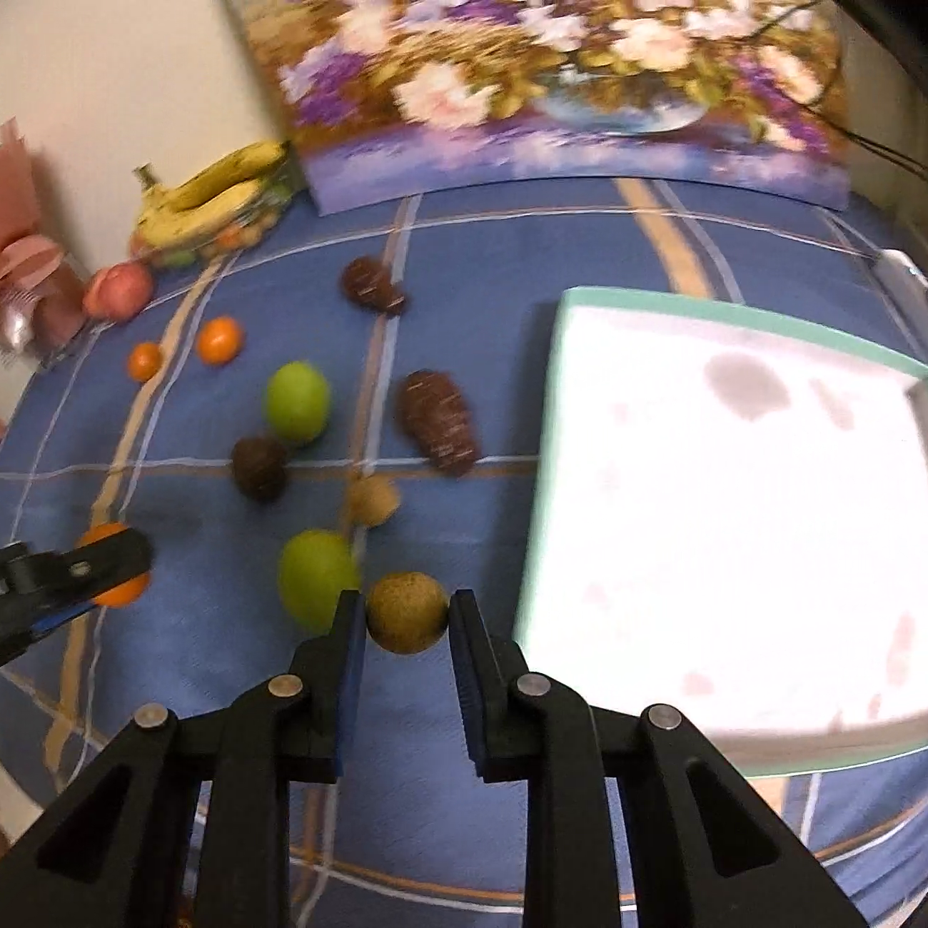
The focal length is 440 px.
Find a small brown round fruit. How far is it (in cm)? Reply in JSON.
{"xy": [405, 604], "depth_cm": 11.3}
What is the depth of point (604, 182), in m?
0.291
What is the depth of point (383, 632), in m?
0.113
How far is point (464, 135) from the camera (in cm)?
29.5
